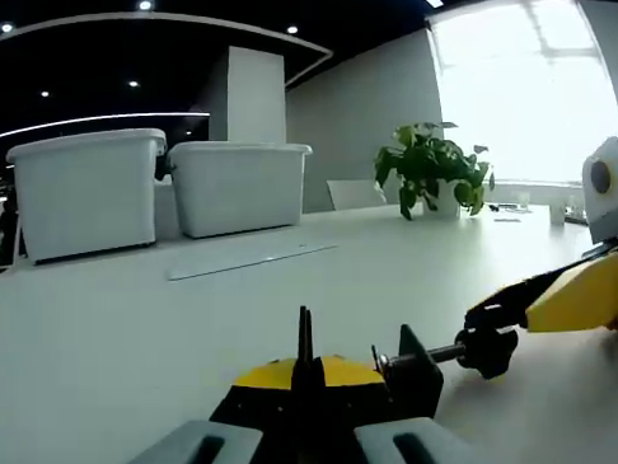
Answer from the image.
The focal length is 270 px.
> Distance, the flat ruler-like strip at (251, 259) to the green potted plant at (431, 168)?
Close to 607 mm.
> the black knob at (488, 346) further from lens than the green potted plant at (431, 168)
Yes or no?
No
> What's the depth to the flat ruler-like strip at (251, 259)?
It's 425 mm away.
